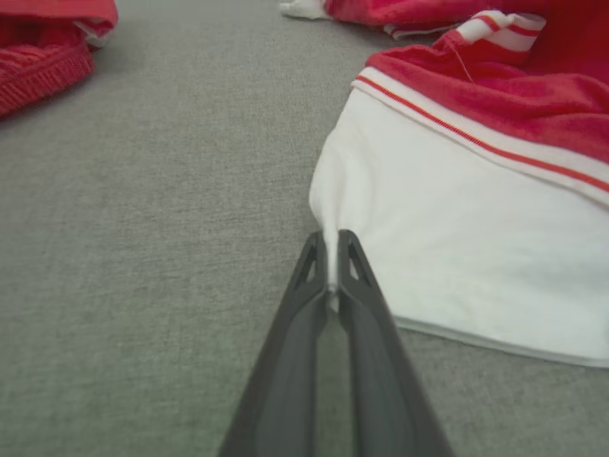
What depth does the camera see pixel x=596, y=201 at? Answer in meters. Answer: about 0.108 m
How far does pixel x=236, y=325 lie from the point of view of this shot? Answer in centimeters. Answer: about 10.7 cm
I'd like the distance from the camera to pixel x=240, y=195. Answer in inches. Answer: about 5.3 in
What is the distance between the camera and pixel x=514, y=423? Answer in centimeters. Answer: about 8.7 cm
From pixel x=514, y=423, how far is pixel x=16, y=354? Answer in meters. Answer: about 0.161 m
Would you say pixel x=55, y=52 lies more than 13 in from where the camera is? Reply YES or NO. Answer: NO
